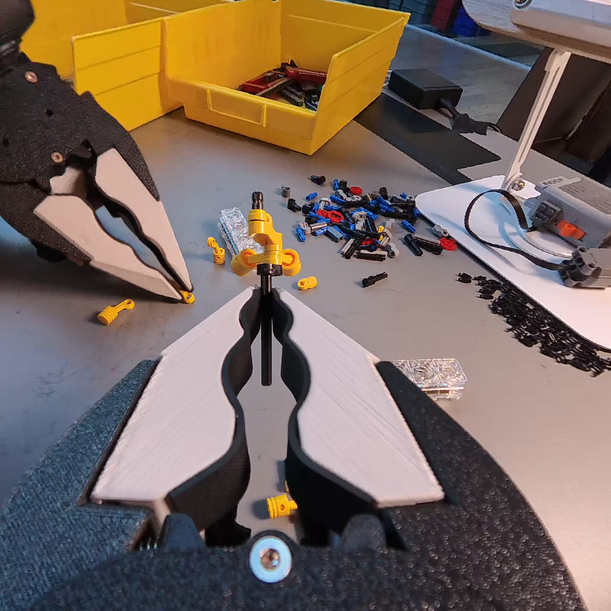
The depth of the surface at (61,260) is 26.4 centimeters.
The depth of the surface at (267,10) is 57.8 centimeters.
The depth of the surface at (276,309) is 12.6 centimeters.
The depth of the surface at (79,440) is 6.8 centimeters.
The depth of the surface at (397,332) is 26.7 centimeters.
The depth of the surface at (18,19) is 13.7 centimeters.
